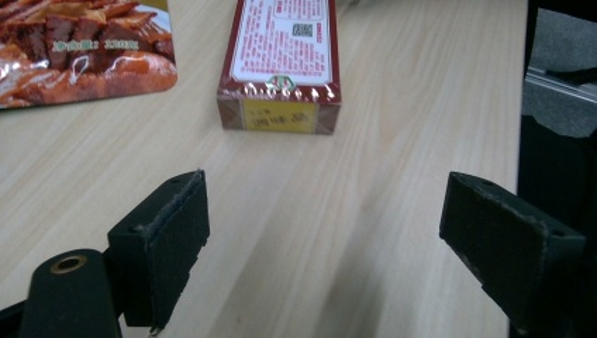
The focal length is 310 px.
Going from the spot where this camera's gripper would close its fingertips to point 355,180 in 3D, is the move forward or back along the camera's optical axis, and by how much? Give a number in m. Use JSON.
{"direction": "forward", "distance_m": 0.037}

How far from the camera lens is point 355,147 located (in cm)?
16.0

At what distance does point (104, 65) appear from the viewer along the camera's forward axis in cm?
17.1

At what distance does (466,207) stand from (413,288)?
0.191ft

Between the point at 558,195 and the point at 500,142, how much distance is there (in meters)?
0.139

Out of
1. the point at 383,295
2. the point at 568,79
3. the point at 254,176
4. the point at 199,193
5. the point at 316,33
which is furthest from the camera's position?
the point at 568,79

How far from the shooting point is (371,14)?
21.9 centimetres

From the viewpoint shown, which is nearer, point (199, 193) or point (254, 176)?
point (199, 193)

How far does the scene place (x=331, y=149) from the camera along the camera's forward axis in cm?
15.9

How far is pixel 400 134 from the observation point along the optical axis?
167mm

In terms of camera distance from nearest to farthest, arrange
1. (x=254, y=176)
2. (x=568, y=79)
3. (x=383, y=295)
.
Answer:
1. (x=383, y=295)
2. (x=254, y=176)
3. (x=568, y=79)

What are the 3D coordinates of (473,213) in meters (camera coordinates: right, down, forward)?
(0.047, 0.012, 0.081)

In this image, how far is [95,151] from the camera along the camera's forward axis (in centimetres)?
15.0

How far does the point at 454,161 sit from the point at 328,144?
66mm

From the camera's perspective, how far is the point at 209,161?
0.496 feet

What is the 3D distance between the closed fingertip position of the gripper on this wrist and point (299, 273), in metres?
0.040

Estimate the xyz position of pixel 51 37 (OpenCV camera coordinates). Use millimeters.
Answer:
(-141, -75, 173)

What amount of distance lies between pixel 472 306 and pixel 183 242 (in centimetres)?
11.7

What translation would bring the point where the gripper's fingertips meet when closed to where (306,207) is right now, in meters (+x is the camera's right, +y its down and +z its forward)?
(-0.006, 0.010, 0.029)

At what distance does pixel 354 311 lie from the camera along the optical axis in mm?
121

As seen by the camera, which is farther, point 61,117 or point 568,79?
point 568,79

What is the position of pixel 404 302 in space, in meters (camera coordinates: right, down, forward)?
(0.043, 0.054, 0.124)

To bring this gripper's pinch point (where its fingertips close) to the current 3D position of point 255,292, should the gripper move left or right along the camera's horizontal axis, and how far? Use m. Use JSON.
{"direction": "left", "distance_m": 0.027}

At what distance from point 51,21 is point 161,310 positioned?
199 mm

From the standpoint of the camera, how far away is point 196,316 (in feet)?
0.383

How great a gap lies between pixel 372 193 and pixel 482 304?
64 millimetres

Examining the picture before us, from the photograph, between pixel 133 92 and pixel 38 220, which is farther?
pixel 133 92
